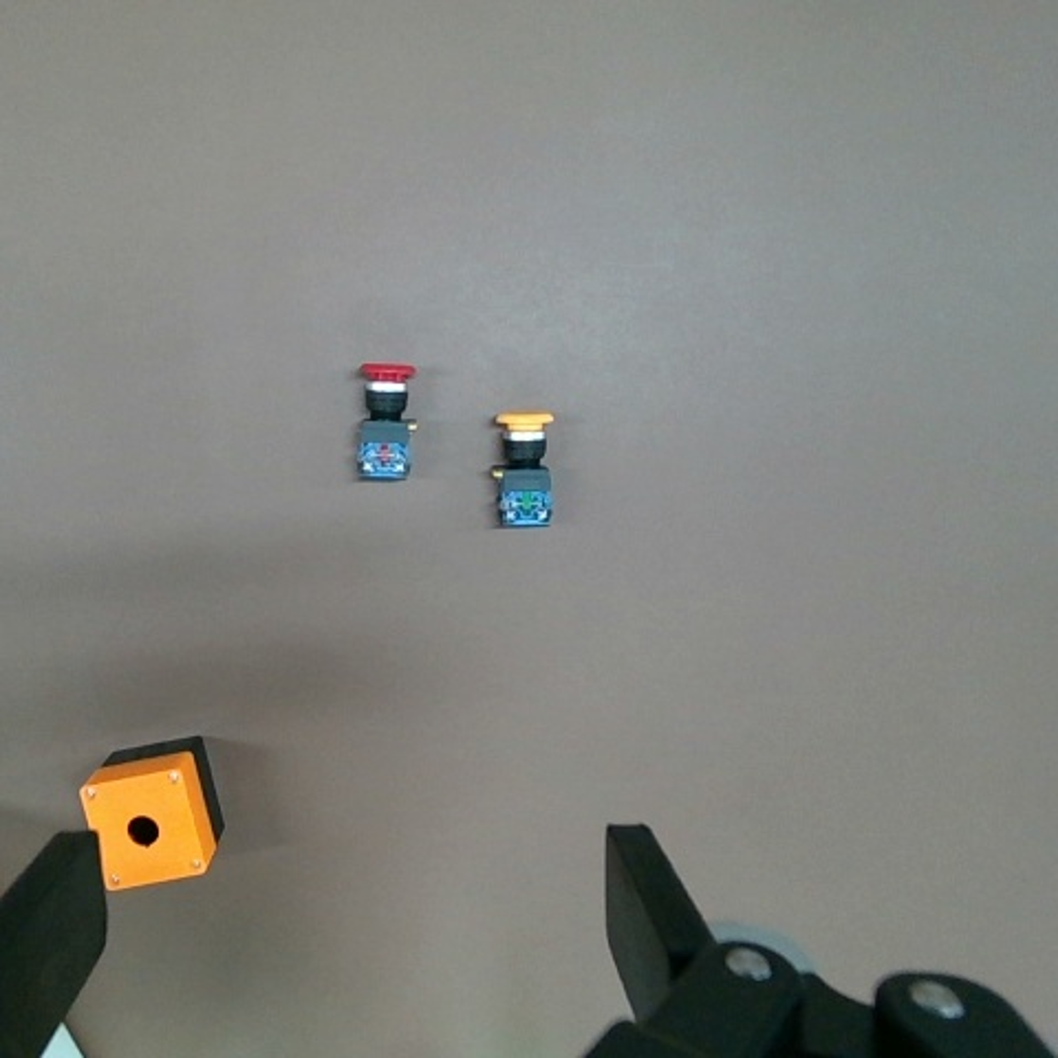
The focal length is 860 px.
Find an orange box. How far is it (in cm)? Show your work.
Location: (148, 803)
Edges: (138, 748), (167, 879)
Span in the image = sqrt((167 - 138)**2 + (879 - 748)**2) = 134 px
Actual span ~ 9.4 cm
Depth = focal length * actual span / span in the image = 860 * 9.4 / 134 = 60.3 cm
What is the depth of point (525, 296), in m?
0.587
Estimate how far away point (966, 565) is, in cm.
61.5
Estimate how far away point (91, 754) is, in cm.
63.8
